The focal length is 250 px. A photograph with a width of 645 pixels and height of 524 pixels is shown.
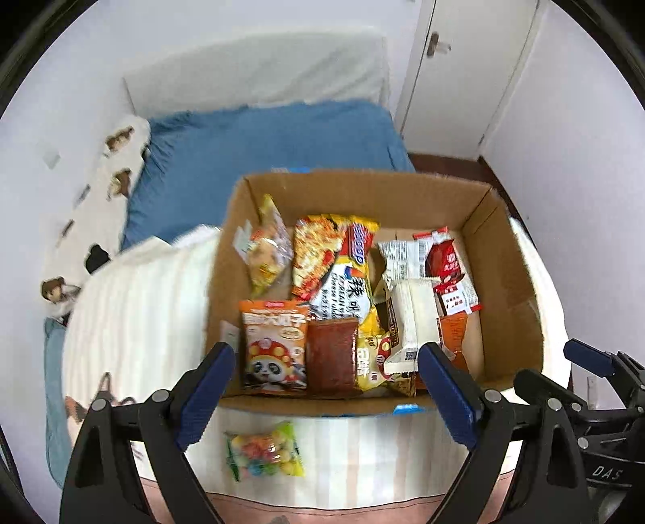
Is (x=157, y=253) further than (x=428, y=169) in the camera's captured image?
No

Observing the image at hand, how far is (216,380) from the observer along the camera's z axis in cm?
8.6

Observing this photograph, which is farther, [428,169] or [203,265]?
[428,169]

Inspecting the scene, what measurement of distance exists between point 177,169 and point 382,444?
112.6 cm

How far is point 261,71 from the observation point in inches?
36.06

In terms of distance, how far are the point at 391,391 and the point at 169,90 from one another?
1593 millimetres

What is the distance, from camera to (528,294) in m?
0.198

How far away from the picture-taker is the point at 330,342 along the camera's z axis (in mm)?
255

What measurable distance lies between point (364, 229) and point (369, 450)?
0.285 m

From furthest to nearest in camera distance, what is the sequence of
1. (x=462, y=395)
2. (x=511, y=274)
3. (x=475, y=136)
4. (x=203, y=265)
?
(x=475, y=136), (x=203, y=265), (x=511, y=274), (x=462, y=395)

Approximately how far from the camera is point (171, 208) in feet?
2.594

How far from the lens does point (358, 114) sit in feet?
3.133

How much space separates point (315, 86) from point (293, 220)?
1123 millimetres

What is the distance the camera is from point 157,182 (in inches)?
32.86

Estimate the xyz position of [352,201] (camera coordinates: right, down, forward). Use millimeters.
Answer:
(39, -94, 312)

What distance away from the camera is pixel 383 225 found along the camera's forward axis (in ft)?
1.157

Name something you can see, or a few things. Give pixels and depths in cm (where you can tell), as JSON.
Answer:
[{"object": "white packet", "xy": [411, 323], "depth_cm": 23.7}, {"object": "white pillow", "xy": [257, 69], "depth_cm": 89.7}, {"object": "bear-print cloth", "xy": [116, 161]}, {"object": "panda packet", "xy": [273, 347], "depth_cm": 26.1}, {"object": "open cardboard box", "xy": [504, 282], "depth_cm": 24.3}, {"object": "blue sheet", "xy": [261, 161]}]

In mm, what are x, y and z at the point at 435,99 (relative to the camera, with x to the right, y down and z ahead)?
(732, -1124, 1175)
